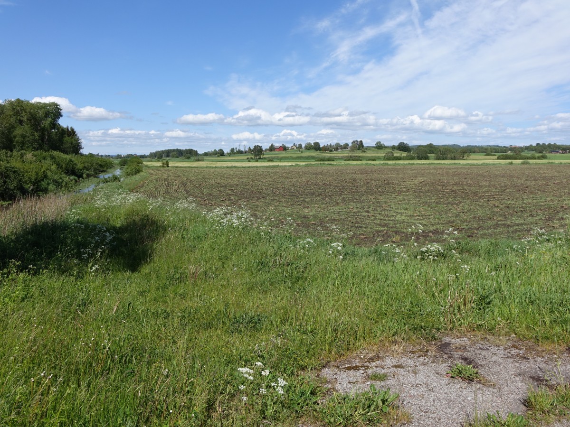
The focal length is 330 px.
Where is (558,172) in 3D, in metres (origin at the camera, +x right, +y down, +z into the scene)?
(44.58, -6.62, 54.28)

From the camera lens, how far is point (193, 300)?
601 cm

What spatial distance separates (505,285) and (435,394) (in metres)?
3.36

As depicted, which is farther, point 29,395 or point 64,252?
point 64,252

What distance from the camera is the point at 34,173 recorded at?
984 inches

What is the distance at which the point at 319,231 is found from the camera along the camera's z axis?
1372 cm

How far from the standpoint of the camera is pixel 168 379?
10.6ft

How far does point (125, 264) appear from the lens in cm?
790

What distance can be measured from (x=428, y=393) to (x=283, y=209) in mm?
17197

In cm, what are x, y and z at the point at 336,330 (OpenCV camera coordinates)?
(73, 165, 468)

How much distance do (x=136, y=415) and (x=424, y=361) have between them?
3.09 metres

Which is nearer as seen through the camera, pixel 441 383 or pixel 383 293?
pixel 441 383

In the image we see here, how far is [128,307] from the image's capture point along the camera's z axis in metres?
5.49

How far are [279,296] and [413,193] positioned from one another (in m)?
25.8

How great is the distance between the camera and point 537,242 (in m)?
10.4

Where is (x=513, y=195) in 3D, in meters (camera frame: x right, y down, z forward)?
(18.04, -1.41, 26.31)

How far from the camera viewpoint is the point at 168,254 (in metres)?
8.58

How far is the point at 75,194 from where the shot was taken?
2131 centimetres

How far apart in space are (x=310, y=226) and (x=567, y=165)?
294 ft

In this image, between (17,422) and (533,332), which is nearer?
(17,422)

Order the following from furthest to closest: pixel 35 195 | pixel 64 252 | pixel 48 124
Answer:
pixel 48 124 > pixel 35 195 > pixel 64 252

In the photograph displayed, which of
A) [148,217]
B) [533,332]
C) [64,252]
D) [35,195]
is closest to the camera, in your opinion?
[533,332]

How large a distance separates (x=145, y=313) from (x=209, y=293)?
1.26 metres
